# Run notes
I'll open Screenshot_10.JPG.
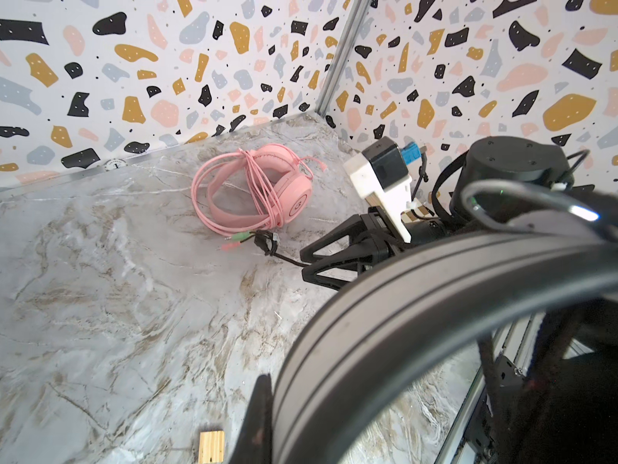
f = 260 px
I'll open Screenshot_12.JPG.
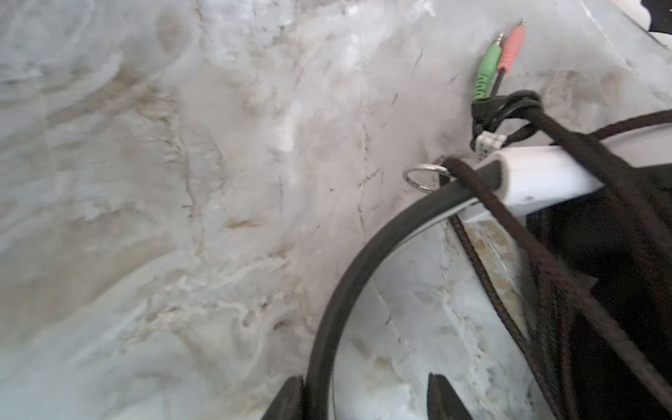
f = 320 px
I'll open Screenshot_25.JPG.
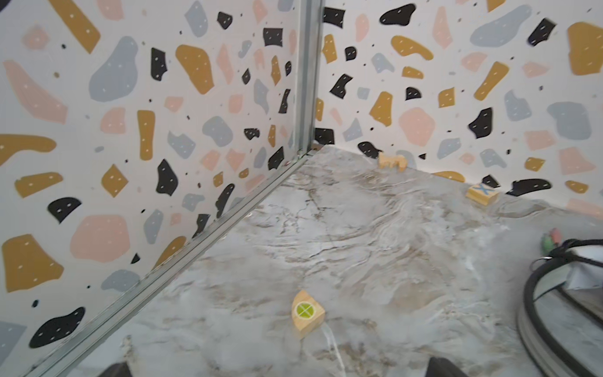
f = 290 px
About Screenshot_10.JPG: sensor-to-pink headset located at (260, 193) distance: 48 cm
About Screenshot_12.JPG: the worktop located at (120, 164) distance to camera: 13 cm
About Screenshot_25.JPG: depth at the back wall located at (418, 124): 53 cm
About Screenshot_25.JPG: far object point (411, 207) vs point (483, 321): point (411, 207)
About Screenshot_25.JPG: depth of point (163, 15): 30 cm
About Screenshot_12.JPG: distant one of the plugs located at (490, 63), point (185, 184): the plugs located at (490, 63)
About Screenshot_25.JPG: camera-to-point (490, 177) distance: 51 cm
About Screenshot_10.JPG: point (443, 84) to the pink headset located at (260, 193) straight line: 51 cm
